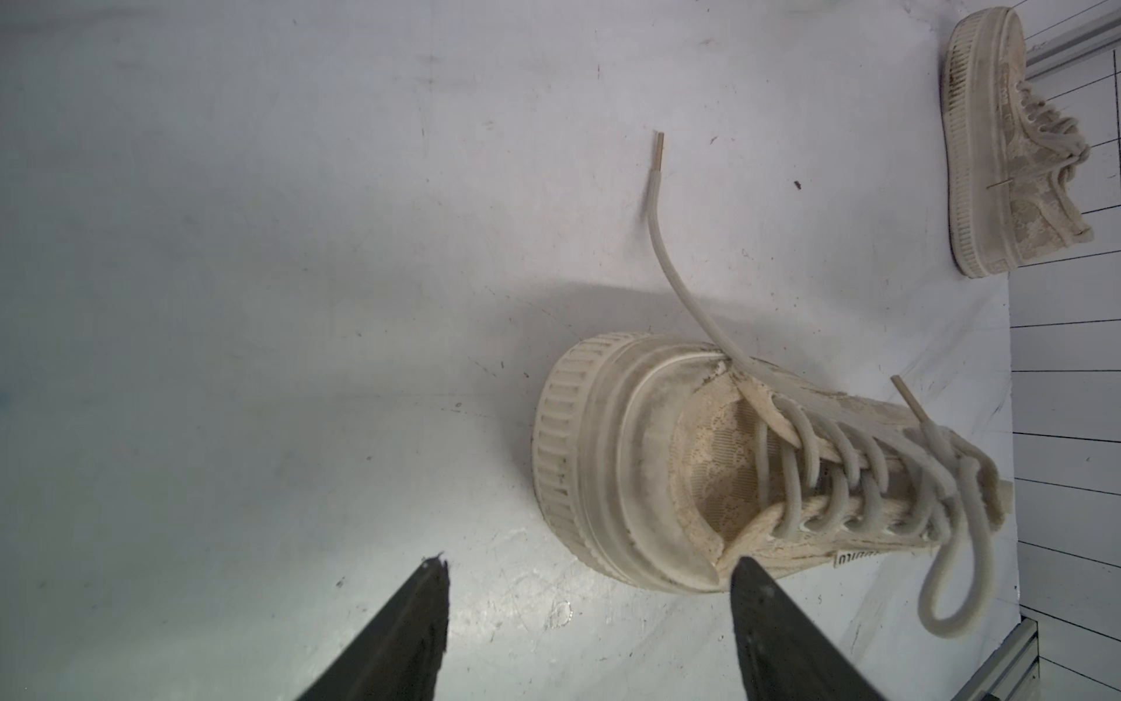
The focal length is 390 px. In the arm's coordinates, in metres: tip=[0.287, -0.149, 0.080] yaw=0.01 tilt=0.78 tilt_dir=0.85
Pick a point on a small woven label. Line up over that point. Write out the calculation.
Small woven label: pixel (842, 556)
Where the gripper would land: (485, 509)
Offset right in the picture ≈ 0.139 m
Offset up in the picture ≈ -0.026 m
Picture right, in the arm's axes = (cos(yaw), sin(yaw)) = (cos(0.01), sin(0.01)) = (1.000, 0.010)
Picture up, in the arm's axes = (-sin(yaw), cos(yaw)) = (-0.010, 1.000)
Move = offset right * picture right + offset up * picture up = 0.139 * (1.000, 0.010) + (-0.026) * (-0.010, 1.000) = (0.139, -0.025) m
Target = tip + move = (0.287, -0.149) + (0.139, -0.025) = (0.426, -0.174) m
Distance to move = sqrt(0.139^2 + (-0.025)^2) = 0.141 m
Lined up to begin with (within 0.02 m)? 0.141 >= 0.02, so no
